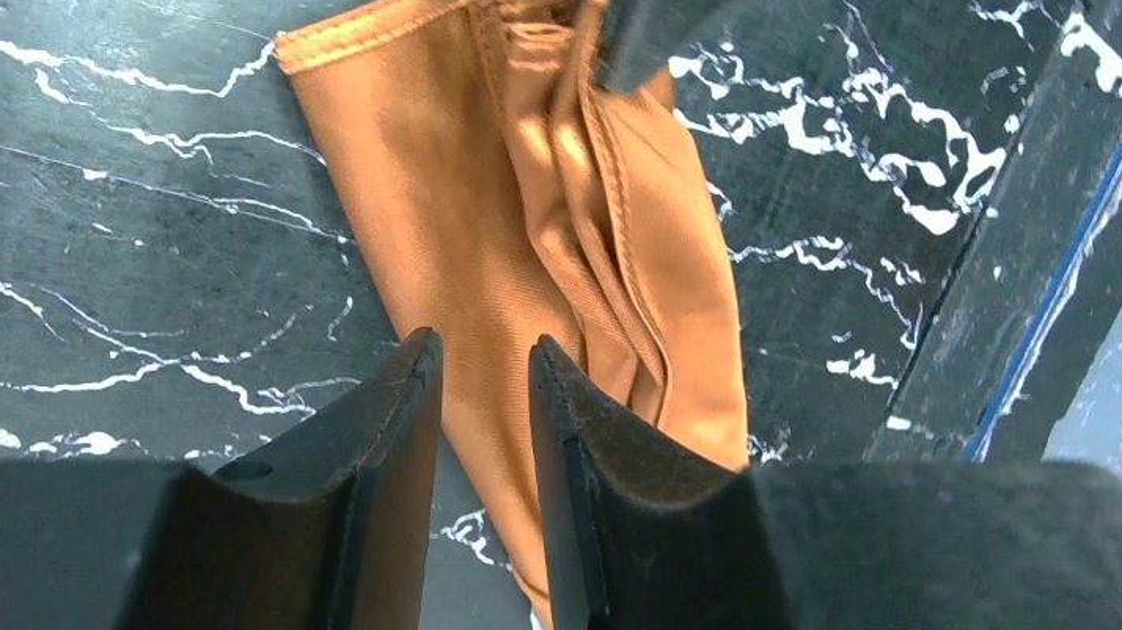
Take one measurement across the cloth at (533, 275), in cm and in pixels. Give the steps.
Real size ≈ 9.3 cm
Endpoints: (397, 333), (709, 200)
Apparent size = √((709 − 397)² + (333 − 200)²) = 339 px
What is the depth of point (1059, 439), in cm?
33.9
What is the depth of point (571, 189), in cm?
15.4
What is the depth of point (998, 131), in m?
0.259
